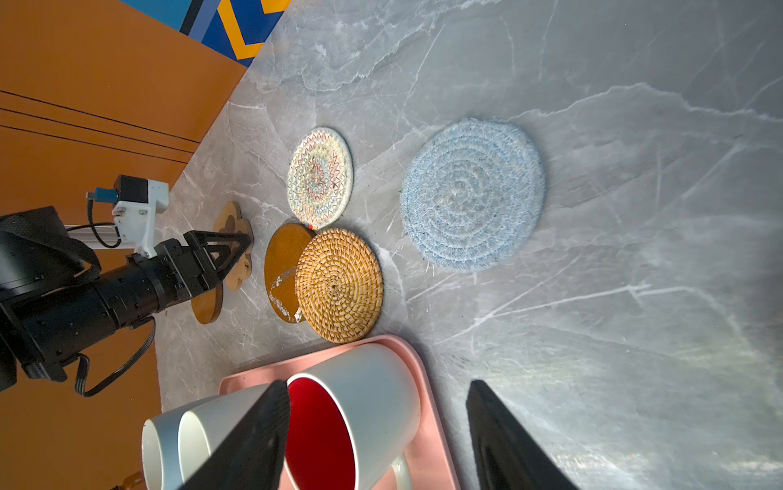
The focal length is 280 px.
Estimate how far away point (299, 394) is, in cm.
21.4
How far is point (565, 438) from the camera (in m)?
0.170
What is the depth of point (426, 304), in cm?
22.9
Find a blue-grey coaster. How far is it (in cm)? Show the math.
Location: (472, 195)
Endpoints: (401, 185), (542, 207)
Size in the image = sqrt((542 - 401)**2 + (207 - 185)**2) = 143 px
Actual size ~ 10.7 cm
Depth = focal length * actual size / size in the image = 280 * 10.7 / 143 = 21.0 cm
